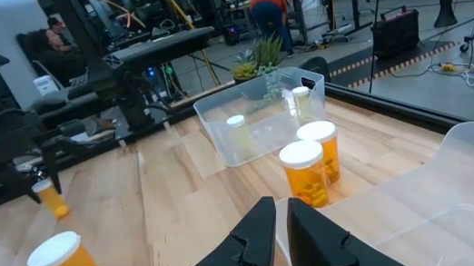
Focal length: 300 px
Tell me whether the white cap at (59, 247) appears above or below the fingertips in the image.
below
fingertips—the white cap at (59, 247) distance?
0.265 m
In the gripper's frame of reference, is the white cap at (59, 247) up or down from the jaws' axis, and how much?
0.120 m down
